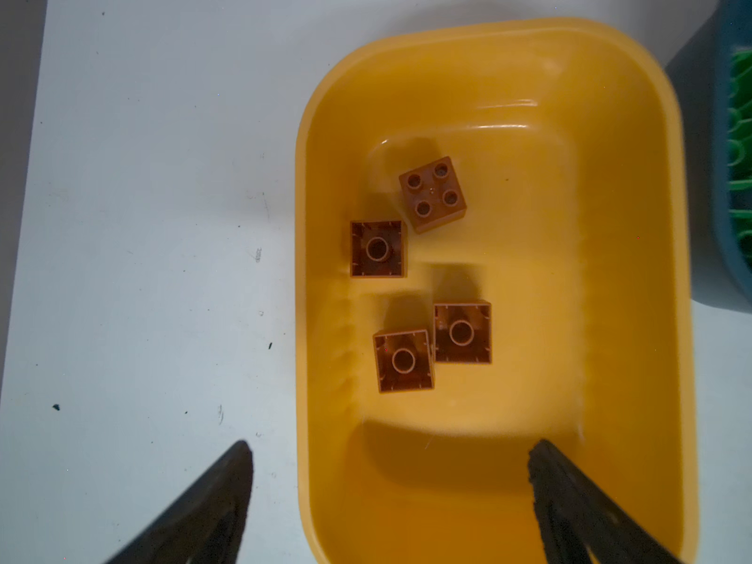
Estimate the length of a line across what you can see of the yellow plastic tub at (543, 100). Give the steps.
Actual span ~ 16.2 cm
Edges: (296, 296), (689, 288)
Span in the image = sqrt((689 - 296)**2 + (296 - 288)**2) = 393 px
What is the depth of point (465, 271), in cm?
19.8
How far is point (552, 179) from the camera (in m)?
0.19
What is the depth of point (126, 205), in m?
0.24
